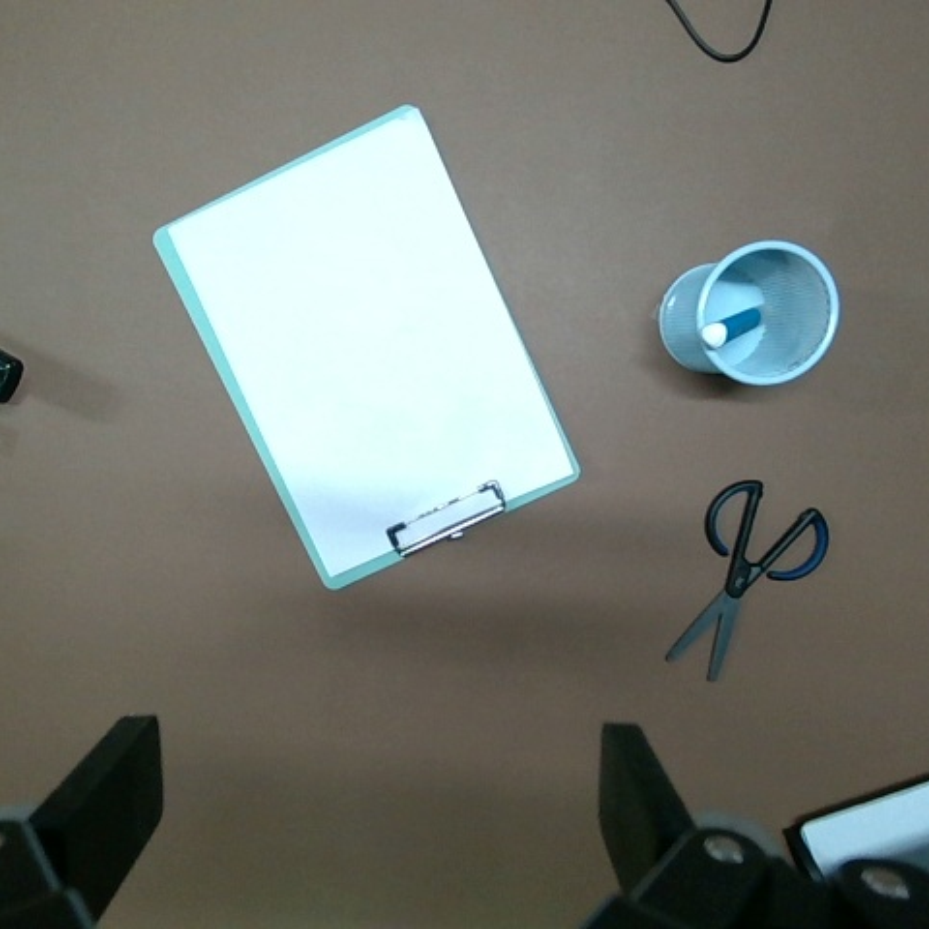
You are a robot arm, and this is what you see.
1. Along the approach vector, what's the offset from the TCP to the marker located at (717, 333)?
About 0.306 metres.
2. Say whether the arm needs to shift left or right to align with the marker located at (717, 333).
That's right.
